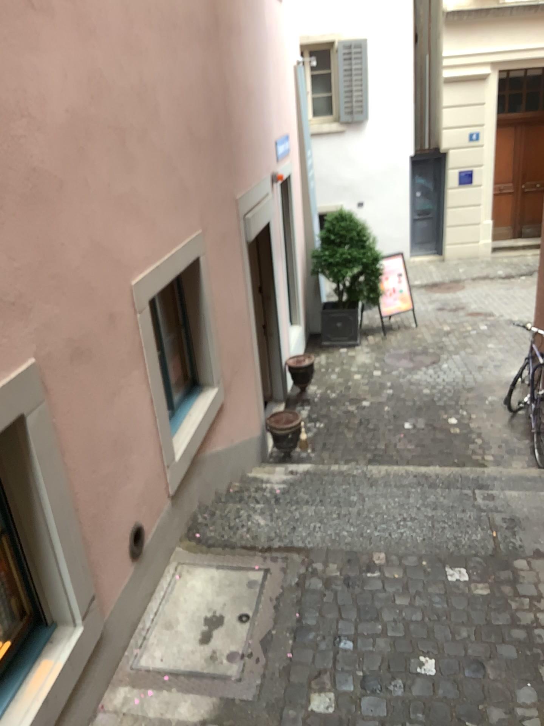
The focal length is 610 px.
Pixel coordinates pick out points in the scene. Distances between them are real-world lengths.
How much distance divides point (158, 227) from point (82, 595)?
186cm

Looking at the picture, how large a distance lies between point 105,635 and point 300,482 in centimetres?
215

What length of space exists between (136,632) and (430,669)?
1.34 m

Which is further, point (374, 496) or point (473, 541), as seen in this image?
point (374, 496)

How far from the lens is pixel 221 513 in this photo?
3.77 meters

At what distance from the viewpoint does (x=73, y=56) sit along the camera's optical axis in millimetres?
2398

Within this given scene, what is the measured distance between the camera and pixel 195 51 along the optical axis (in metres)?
4.02

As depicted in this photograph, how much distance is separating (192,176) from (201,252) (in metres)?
0.48

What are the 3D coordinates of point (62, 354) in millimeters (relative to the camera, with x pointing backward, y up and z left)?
(-2268, 2, 776)

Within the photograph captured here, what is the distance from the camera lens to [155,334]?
10.7 feet

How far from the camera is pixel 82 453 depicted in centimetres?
242

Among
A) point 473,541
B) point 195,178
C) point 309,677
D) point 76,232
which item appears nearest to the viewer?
point 76,232

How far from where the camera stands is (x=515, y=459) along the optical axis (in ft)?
15.7

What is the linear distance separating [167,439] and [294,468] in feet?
6.10

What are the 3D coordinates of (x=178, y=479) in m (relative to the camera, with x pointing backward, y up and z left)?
(-3.73, -0.76, 0.56)

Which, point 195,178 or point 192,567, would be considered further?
point 195,178

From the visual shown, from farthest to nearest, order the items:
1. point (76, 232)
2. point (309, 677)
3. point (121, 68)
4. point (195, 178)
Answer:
point (195, 178) → point (121, 68) → point (309, 677) → point (76, 232)

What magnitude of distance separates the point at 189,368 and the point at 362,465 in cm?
181

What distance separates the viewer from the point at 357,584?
303 cm

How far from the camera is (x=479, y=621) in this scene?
9.05ft

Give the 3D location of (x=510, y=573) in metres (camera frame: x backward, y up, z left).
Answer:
(-3.02, -1.08, -1.19)

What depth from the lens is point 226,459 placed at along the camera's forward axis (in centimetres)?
468
